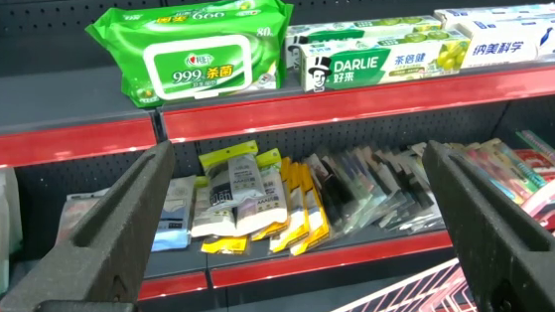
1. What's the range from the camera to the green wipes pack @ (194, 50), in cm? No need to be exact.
Around 38 cm
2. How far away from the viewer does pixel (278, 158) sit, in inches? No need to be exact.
Around 34 in
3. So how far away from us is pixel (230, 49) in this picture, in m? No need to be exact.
Around 0.38 m
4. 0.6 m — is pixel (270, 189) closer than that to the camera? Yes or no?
No
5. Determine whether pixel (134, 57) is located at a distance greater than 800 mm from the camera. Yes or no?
No
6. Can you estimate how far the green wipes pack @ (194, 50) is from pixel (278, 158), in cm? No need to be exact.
Around 51 cm
